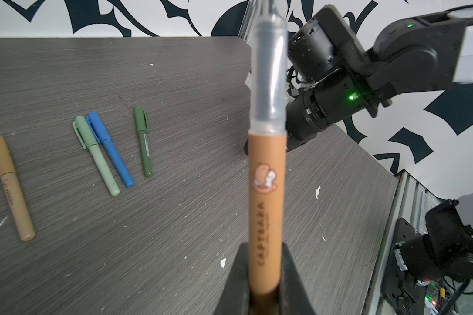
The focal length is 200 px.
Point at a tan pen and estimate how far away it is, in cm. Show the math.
Pixel: (267, 133)
Edges: (248, 150), (285, 151)
Size in the image = √((285 − 248)² + (151 − 150)²) = 37 px
True size ≈ 1.1 cm
Depth = focal length × true size / size in the image = 200 × 1.1 / 37 = 5.9 cm
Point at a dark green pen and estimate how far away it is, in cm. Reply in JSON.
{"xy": [139, 112], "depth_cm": 35.7}
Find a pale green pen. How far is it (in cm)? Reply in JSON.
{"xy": [81, 126], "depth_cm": 29.9}
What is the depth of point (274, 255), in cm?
6.5
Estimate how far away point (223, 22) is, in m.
0.724
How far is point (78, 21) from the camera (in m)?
0.444
